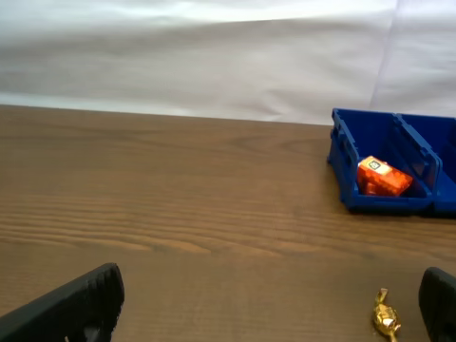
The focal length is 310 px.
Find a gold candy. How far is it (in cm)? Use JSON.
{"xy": [387, 322], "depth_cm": 25.7}
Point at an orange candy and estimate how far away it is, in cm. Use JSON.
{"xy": [382, 180], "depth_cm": 38.2}
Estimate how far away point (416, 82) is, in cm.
55.4
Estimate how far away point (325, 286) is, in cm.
29.4
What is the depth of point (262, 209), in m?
0.384
